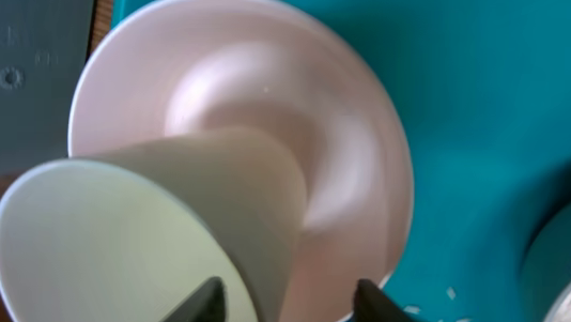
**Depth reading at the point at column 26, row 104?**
15.4cm

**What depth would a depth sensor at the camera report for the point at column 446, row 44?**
13.0cm

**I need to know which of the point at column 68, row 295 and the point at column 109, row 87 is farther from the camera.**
the point at column 109, row 87

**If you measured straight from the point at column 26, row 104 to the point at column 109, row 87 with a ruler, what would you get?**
6.1cm

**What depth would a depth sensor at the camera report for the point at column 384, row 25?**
13.3cm

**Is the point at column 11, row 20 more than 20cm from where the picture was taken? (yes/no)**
no

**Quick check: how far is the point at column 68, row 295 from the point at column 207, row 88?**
8.2cm

